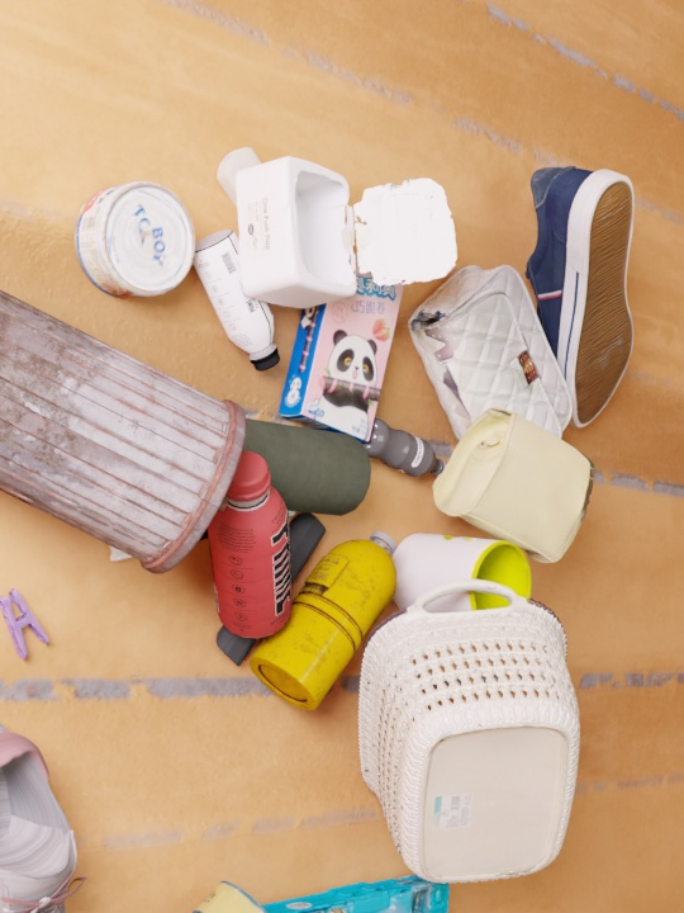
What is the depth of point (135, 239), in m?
0.858
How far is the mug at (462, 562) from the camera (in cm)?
107.6
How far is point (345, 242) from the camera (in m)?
0.899
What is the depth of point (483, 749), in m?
0.926
